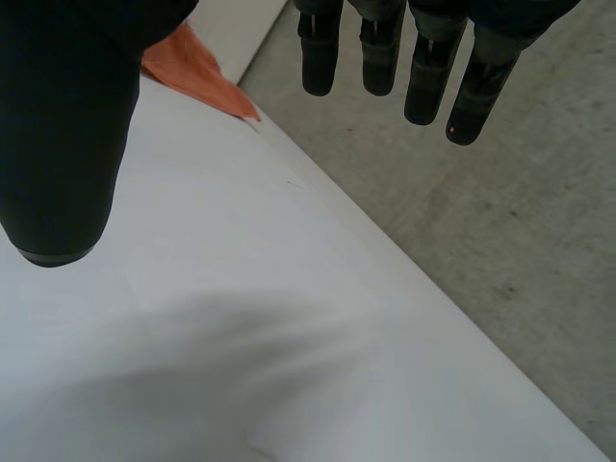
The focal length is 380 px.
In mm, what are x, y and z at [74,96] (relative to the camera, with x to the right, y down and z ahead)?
(-43, -24, 70)

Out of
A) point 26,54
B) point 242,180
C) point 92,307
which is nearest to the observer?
point 26,54

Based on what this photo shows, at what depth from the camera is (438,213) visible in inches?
25.95

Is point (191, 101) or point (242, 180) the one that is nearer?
point (242, 180)

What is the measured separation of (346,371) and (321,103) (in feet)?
2.18

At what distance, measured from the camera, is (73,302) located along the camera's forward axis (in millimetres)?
185

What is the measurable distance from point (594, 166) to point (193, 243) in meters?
0.56

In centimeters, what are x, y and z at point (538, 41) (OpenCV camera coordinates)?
(36.7, -29.2, 58.9)

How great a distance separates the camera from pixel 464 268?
62.6cm

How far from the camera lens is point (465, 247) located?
628 mm

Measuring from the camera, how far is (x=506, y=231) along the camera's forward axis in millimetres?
593

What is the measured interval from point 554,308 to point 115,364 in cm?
58.8

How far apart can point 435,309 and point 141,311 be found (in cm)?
42.9

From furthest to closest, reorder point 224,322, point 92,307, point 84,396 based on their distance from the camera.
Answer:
point 224,322
point 92,307
point 84,396

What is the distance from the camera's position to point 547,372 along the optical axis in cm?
54.6

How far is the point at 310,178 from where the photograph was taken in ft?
2.23

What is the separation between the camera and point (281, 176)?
57.0cm

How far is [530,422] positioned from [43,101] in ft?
1.73

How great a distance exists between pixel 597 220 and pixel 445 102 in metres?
0.30

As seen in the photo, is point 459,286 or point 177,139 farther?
point 459,286

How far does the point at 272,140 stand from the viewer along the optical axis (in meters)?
0.74

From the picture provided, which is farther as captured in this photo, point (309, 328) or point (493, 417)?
point (493, 417)

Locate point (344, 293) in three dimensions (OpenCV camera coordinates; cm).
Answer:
(3.9, 6.5, 38.1)
